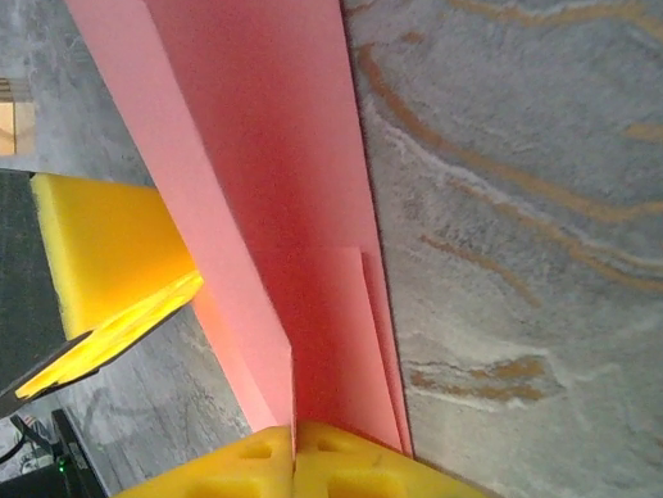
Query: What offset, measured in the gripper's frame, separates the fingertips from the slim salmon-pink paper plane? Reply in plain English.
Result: The fingertips need to go 1.2 centimetres to the left, 6.8 centimetres up and 1.7 centimetres forward.
